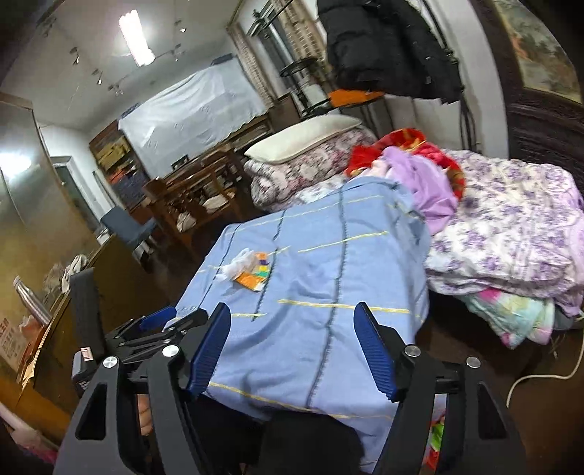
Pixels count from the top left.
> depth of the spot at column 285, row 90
approx. 243.2 centimeters
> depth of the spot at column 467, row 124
approx. 74.9 centimeters
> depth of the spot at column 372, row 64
approx. 55.2 centimeters
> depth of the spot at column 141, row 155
approx. 240.0 centimeters
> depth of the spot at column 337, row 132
approx. 121.7 centimeters
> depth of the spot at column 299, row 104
approx. 224.8 centimeters
